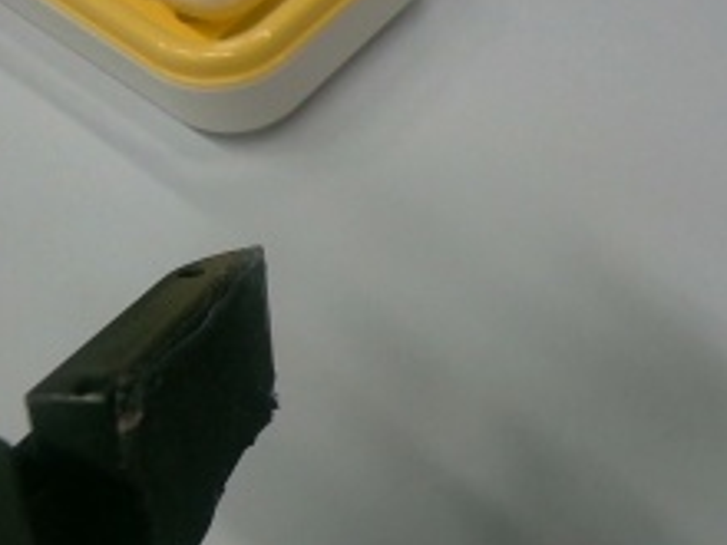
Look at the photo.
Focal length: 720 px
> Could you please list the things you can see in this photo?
A dark gripper finger, a plain pale surface, and part of a yellow and white object with rounded corners are in view.
> Find the depth of pixel x=87, y=186. Report lengths in inches.
8.2 inches.
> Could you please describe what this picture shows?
It shows a dark gripper finger at the lower left over a pale grey-white surface, with the rounded corner of a yellow and white object partly visible at the top.
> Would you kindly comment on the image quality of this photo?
The image is rather soft and grainy, with dim lighting and blurry shadows.
> how far away is the point at x=229, y=61 from the camera in this shot
Report lengths in inches.
7.0 inches.
